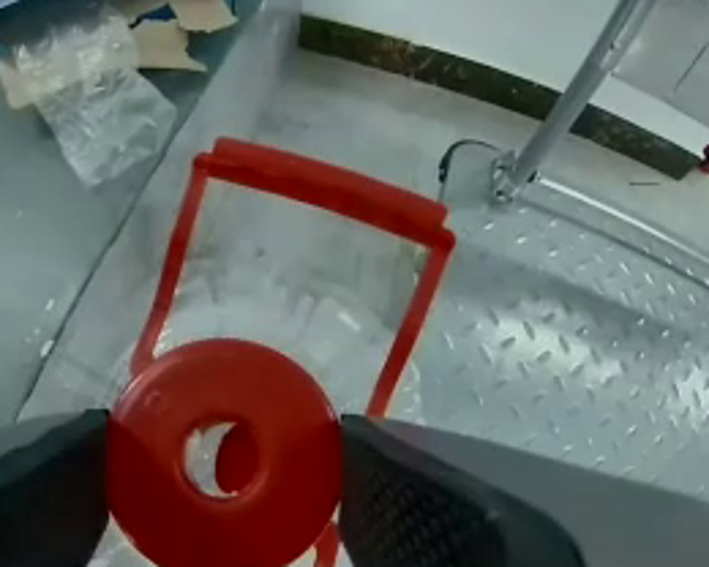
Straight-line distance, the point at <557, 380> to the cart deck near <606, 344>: 8.8cm.
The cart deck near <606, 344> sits 49.8cm from the camera.
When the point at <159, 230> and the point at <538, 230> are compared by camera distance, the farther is the point at <538, 230>.
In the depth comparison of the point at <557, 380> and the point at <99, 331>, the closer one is the point at <99, 331>.
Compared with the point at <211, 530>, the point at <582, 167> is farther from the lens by 77.8cm.
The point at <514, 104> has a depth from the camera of 86.9cm.
